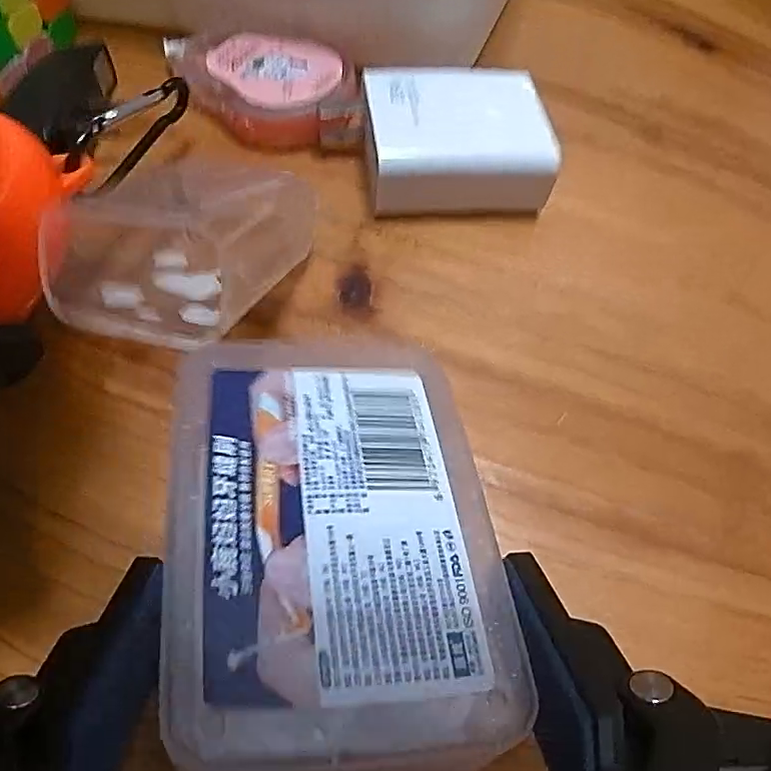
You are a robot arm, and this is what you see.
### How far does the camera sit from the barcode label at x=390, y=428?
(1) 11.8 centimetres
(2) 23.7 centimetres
1

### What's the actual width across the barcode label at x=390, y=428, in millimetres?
14 millimetres

